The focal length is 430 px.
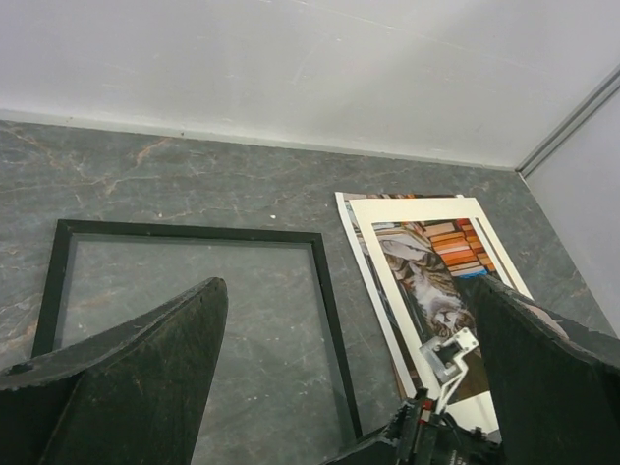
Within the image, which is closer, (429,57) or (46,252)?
(46,252)

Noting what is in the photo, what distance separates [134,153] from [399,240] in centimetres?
42.8

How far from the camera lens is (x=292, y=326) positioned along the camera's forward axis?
558 mm

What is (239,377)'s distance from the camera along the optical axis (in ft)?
1.643

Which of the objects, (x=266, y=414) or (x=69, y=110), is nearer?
(x=266, y=414)

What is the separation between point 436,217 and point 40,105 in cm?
64.2

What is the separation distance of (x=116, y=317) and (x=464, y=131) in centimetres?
70.4

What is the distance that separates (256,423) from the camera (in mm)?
479

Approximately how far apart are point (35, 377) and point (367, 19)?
0.646 meters

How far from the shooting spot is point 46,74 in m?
0.595

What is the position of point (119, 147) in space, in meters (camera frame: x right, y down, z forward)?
(-0.270, -0.121, 0.636)

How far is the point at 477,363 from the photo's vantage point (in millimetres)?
615

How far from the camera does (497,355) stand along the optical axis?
118 millimetres

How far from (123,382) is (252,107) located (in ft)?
2.169

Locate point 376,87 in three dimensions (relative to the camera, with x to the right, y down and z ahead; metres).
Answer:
(0.115, -0.246, 0.717)

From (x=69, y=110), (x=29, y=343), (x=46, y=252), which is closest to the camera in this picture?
(x=29, y=343)

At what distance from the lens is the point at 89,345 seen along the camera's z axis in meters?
0.093

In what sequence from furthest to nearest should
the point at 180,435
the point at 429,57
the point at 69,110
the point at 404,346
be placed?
1. the point at 429,57
2. the point at 69,110
3. the point at 404,346
4. the point at 180,435

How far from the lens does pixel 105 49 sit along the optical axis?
582 mm

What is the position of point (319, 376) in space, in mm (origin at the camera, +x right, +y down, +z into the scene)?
(14, 179, 532)

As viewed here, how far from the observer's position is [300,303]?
582mm

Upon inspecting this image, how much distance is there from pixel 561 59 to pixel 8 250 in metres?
0.894

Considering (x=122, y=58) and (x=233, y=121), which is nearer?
(x=122, y=58)
